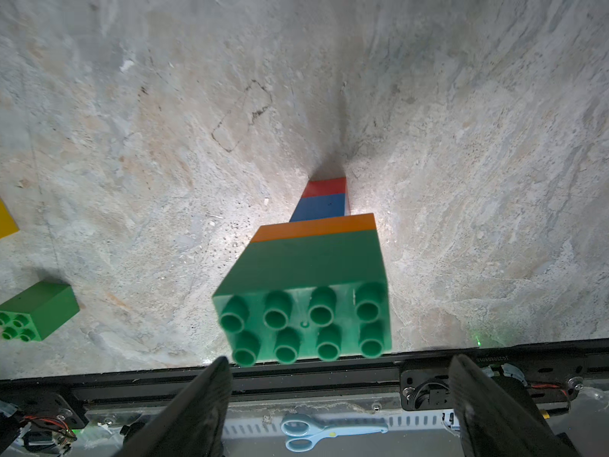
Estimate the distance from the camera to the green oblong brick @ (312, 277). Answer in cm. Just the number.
9.4

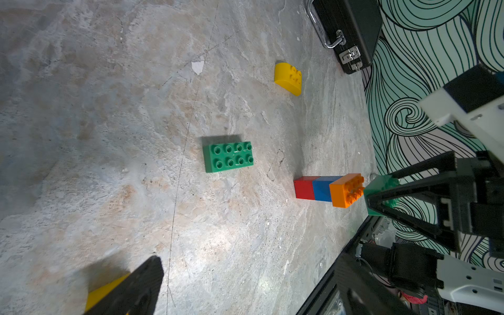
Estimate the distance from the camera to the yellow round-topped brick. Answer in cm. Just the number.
30.7

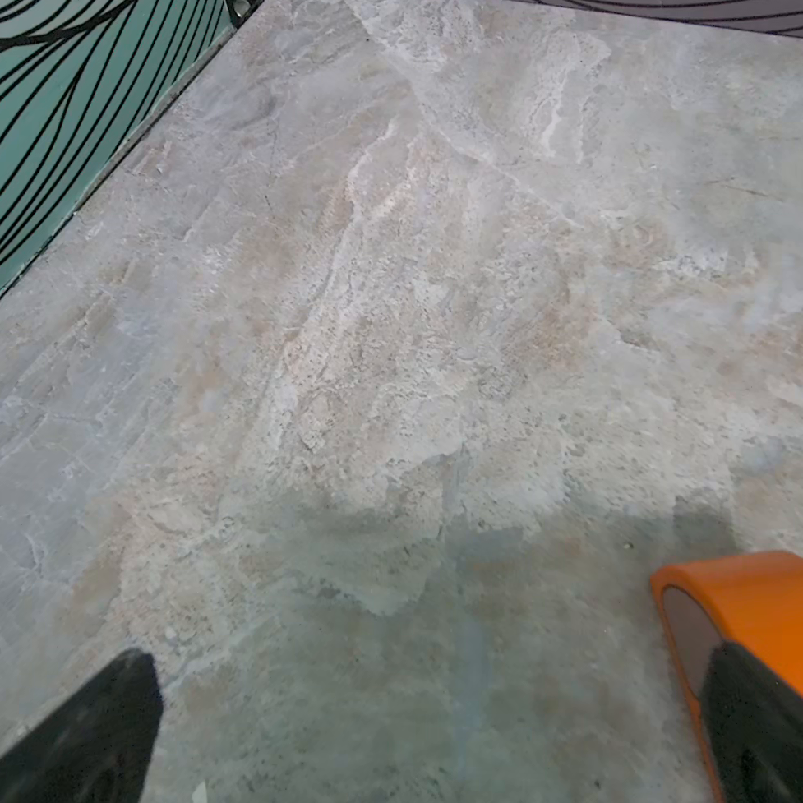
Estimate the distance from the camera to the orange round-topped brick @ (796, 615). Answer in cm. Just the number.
12.7

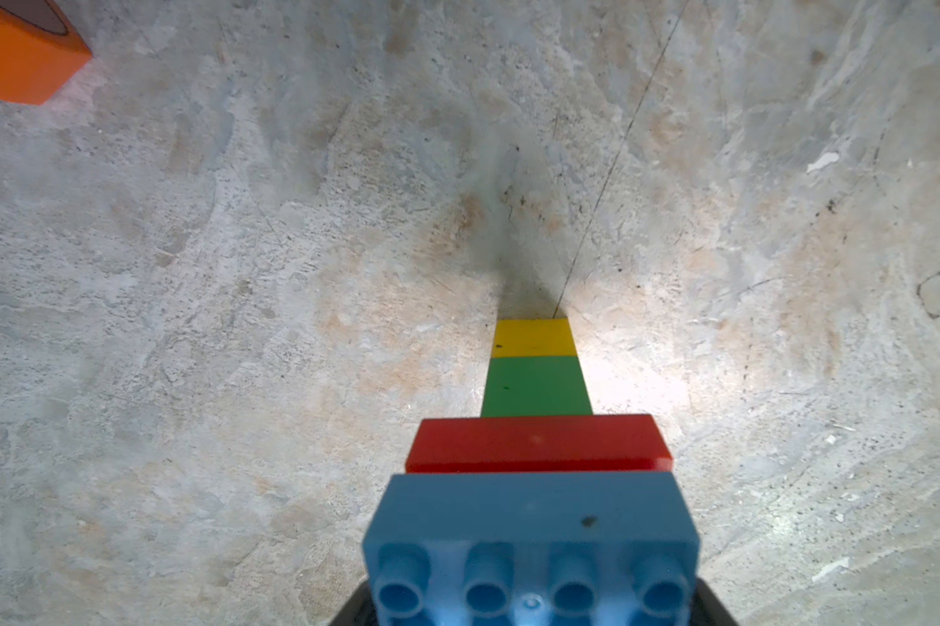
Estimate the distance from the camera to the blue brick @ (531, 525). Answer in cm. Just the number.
8.2

